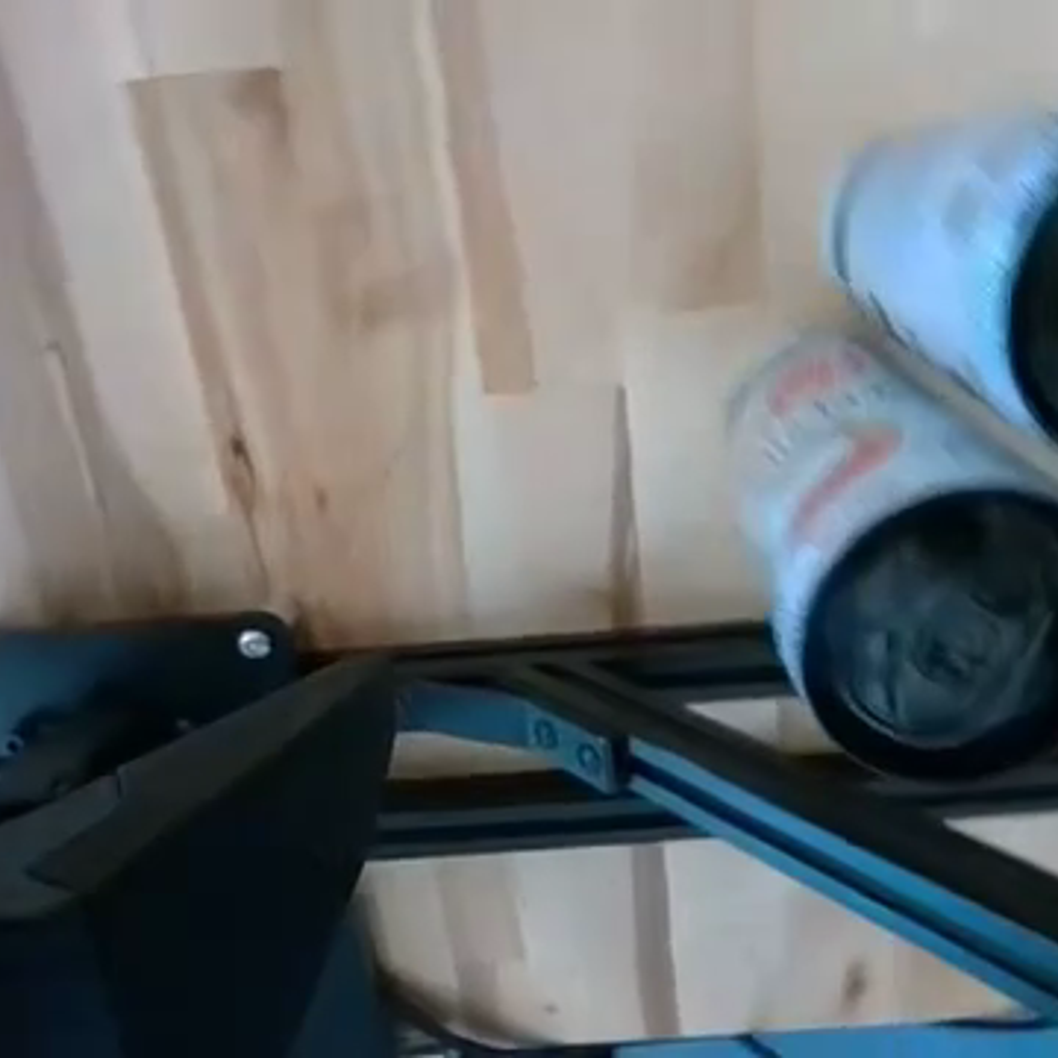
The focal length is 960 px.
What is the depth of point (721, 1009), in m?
0.39
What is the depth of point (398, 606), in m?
0.32
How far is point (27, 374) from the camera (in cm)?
29.1
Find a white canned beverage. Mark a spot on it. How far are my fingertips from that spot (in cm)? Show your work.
Where the fingertips would meet: pixel (752, 703), depth ≈ 11.0 cm
White canned beverage: pixel (947, 586), depth ≈ 16.1 cm
Ahead = object depth − fingertip depth = 16.1 − 11.0 = 5.1 cm
Right of the fingertips ≈ 3.8 cm
Down from the fingertips ≈ -1.1 cm
Straight-line distance = √(ahead² + right² + down²) = √(5.1² + 3.8² + (-1.1)²) = 6.5 cm
